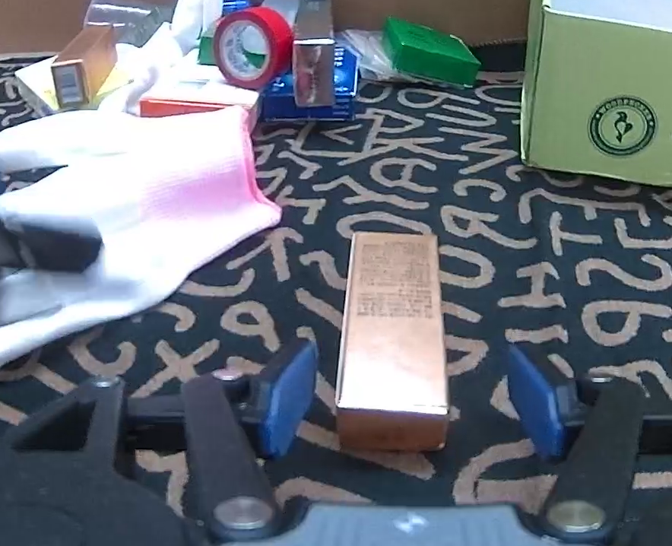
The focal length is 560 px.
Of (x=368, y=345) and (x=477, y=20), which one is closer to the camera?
(x=368, y=345)

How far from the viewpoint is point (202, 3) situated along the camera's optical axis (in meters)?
0.373

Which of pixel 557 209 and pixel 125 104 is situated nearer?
pixel 557 209

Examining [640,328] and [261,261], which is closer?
[640,328]

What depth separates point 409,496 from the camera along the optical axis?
0.156 meters

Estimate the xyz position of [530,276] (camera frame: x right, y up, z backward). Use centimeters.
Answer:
(8.0, -0.2, -22.4)

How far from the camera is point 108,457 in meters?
0.073

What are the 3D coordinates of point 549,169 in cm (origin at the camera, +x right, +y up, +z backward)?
(11.1, 5.4, -27.8)

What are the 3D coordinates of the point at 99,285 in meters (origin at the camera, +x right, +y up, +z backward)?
(-0.093, -0.007, -0.209)

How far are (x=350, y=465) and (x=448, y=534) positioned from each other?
115 millimetres

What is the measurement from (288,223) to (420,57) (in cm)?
17.7

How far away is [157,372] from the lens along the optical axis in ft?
0.643

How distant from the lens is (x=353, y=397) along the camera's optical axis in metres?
0.155

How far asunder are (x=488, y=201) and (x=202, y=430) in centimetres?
21.8

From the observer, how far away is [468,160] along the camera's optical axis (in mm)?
299

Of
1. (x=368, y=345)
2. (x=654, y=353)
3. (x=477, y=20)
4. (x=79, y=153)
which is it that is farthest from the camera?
(x=477, y=20)

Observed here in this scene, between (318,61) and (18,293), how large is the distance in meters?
0.197

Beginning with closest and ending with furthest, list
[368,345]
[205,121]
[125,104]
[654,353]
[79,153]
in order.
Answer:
1. [368,345]
2. [654,353]
3. [79,153]
4. [205,121]
5. [125,104]

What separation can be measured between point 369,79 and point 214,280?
211mm

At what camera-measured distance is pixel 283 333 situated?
21.0 centimetres

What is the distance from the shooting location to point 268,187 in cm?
28.5

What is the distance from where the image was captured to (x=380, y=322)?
0.164 m

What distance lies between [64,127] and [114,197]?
0.179 feet
